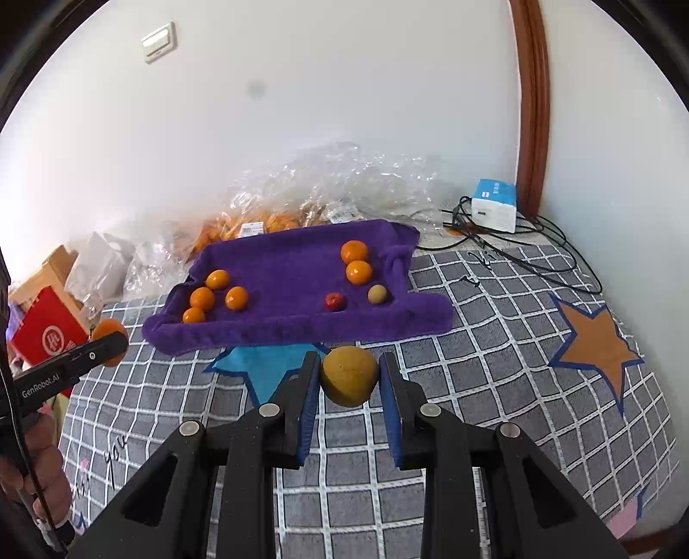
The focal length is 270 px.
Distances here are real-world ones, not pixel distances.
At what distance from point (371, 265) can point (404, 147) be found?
298 mm

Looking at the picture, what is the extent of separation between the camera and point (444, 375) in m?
0.247

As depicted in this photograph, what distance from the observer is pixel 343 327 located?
28.7 cm

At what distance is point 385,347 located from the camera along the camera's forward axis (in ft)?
0.940

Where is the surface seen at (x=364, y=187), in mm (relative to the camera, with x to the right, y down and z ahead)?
(27, -198, 473)

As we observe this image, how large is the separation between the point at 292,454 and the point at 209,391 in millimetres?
253

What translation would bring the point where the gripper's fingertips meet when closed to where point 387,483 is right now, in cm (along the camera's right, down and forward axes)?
(3.0, 12.0, 4.6)

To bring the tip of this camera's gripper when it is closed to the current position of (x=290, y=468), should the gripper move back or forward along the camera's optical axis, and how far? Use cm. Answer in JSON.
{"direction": "back", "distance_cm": 6.4}

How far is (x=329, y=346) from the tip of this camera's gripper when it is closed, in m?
0.171

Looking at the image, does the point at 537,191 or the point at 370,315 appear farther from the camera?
the point at 537,191

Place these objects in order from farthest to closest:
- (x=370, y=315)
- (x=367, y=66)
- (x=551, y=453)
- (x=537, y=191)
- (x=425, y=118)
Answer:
(x=537, y=191), (x=425, y=118), (x=367, y=66), (x=370, y=315), (x=551, y=453)

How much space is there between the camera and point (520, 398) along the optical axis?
8.07 inches

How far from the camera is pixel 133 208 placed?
516mm

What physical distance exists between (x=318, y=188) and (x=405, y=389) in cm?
47.6

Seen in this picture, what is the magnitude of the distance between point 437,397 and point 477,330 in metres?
0.098

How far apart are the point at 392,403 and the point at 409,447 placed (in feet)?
0.065

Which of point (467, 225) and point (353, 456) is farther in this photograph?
point (467, 225)

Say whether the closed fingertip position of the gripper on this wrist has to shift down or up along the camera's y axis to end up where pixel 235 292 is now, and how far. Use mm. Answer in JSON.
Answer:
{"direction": "up", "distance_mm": 37}

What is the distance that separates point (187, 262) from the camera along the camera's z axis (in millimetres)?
419

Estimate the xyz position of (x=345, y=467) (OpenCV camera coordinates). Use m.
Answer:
(-0.003, 0.148, 0.191)

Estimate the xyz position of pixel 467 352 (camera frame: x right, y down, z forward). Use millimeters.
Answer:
(127, 64, 262)

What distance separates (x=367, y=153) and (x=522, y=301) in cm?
39.7

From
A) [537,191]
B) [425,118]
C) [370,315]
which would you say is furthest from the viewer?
[537,191]

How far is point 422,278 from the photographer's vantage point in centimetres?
36.1

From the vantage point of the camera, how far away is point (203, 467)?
5.5 centimetres

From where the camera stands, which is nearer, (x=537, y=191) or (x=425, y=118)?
(x=425, y=118)

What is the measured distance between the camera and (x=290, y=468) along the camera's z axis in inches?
2.55
